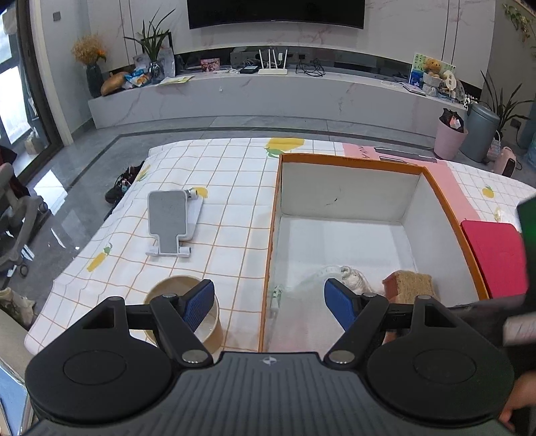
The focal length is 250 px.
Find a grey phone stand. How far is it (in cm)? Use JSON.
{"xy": [169, 221], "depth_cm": 33.4}
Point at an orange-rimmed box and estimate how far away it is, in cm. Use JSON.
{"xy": [346, 161], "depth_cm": 31.6}
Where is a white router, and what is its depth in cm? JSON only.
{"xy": [272, 71], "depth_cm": 147.6}
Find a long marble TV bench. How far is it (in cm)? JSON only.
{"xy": [268, 94], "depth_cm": 152.9}
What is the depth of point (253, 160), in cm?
50.4
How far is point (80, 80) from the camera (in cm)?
153.2
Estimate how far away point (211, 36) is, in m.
1.45
